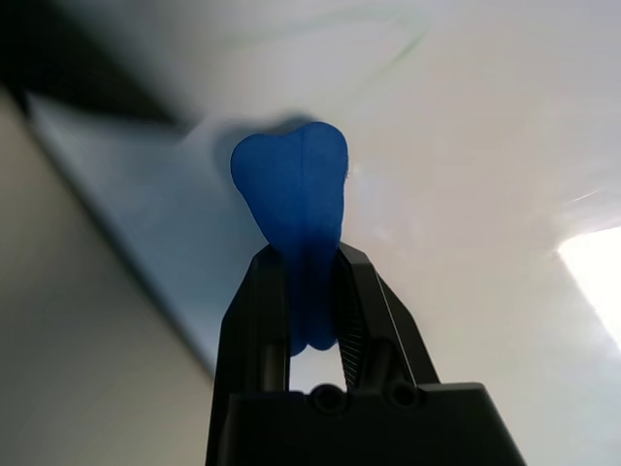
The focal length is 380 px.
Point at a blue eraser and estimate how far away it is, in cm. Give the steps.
Position in the image: (289, 175)
Opposite edges: (284, 135), (327, 347)
Size in pixels = sqrt((327 - 284)^2 + (347 - 135)^2) = 216 px
Physical size: about 7.2 cm
Depth = focal length * physical size / size in pixels = 380 * 7.2 / 216 = 12.7 cm
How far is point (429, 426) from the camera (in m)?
0.061
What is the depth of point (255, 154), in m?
0.114
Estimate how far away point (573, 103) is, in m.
0.122
